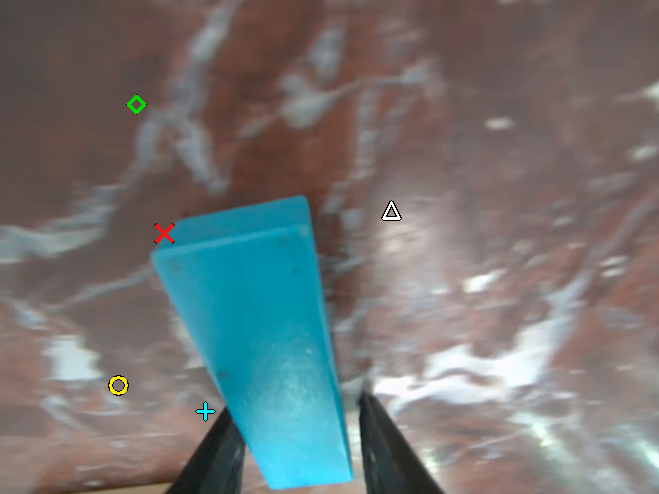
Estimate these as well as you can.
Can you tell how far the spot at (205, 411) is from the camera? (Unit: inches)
It's 3.7 in away.
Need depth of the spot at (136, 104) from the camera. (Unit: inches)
Maybe 1.9 in.
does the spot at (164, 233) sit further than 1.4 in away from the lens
Yep
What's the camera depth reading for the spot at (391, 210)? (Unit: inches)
Close to 2.5 in.
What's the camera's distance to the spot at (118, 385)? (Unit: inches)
3.3 in or so.
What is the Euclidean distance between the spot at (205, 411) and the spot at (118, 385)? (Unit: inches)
About 1.2 in apart.
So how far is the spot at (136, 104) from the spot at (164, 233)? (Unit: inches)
Somewhere around 1.0 in.
